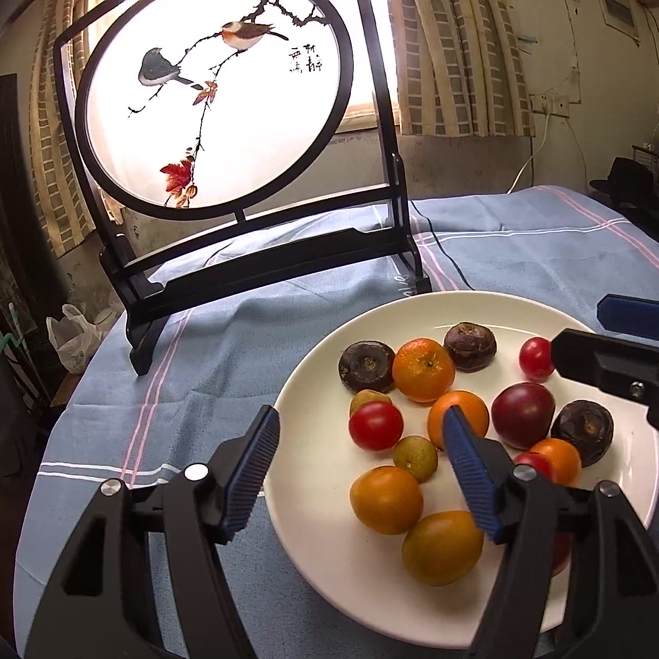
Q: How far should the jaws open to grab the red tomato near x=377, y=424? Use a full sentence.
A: From the image, the width of the red tomato near x=377, y=424 is estimated at 3.2 cm.
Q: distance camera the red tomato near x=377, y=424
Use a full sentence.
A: Seen from the camera, the red tomato near x=377, y=424 lies at a depth of 17.2 cm.
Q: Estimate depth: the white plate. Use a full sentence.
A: The z-distance from the camera to the white plate is 12.8 cm.
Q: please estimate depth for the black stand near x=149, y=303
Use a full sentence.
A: The z-distance from the camera to the black stand near x=149, y=303 is 33.1 cm.
